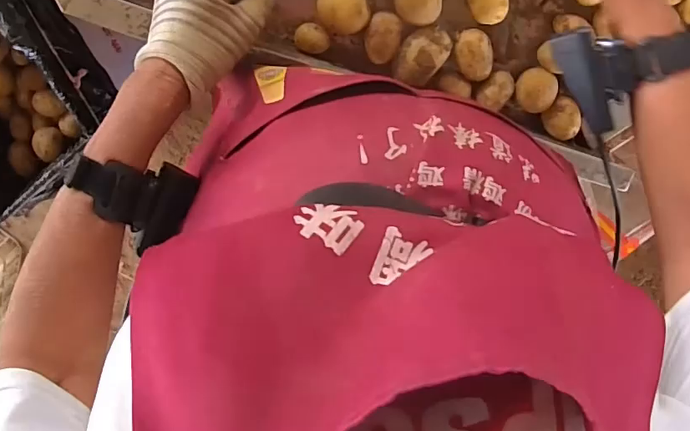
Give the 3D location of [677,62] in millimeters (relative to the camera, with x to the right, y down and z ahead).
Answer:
(207, -89, 260)

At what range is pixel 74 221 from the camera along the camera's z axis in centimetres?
28.8

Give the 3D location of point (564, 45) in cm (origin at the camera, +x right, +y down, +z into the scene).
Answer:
(13.6, -10.3, 28.5)

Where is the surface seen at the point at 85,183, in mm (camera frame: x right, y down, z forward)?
(-167, -12, 298)

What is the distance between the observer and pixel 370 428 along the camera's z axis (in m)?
0.181

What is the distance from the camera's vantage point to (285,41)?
42.2 centimetres

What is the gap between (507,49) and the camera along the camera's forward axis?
1.456 feet

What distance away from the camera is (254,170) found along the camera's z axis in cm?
31.2

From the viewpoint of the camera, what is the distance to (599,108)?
29.5cm

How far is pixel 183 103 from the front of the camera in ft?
1.087

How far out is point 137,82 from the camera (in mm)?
321

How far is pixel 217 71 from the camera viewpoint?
13.48 inches
